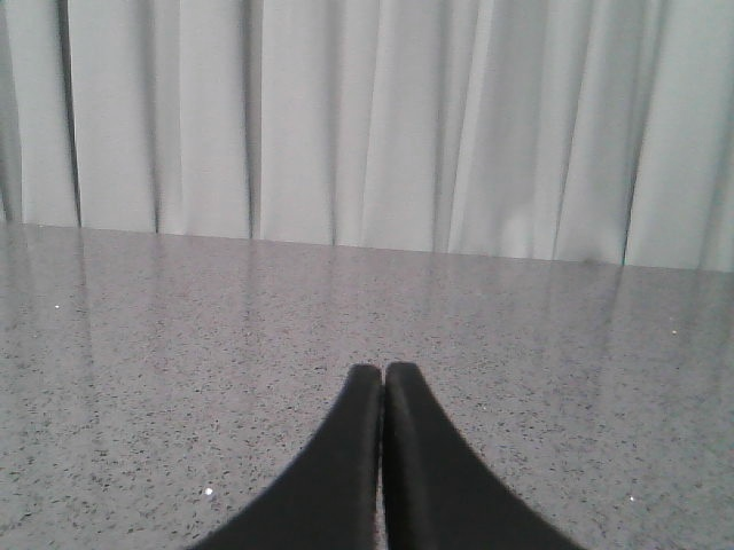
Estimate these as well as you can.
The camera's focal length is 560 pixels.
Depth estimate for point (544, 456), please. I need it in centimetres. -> Its depth is about 33.9 cm.
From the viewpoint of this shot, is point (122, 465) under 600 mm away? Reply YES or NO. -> YES
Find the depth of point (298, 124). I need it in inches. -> That's 29.4 in.
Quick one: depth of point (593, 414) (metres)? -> That's 0.388 m.
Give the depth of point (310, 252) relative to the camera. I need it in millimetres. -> The depth is 737 mm.
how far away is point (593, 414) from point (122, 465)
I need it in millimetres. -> Approximately 299 mm.
